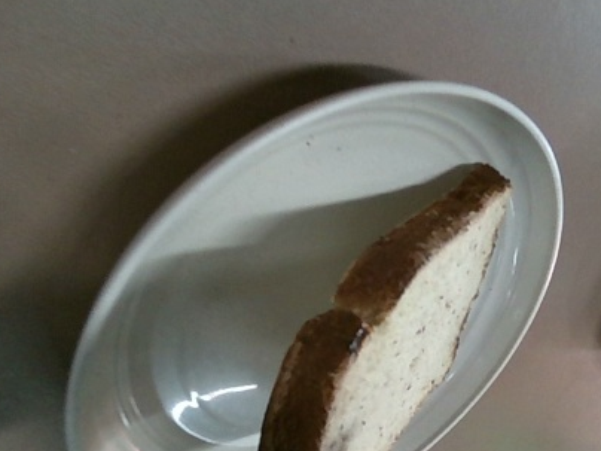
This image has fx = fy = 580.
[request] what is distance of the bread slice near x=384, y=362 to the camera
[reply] 153 mm
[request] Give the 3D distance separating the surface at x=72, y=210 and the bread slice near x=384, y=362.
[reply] 92 mm
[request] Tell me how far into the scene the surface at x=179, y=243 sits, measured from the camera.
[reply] 166 mm
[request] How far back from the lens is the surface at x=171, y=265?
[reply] 169 mm
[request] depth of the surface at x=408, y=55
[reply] 188 mm
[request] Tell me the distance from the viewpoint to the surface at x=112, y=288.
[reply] 144 mm
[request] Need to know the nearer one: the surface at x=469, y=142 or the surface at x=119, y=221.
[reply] the surface at x=119, y=221
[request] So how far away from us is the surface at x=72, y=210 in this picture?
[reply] 160 mm
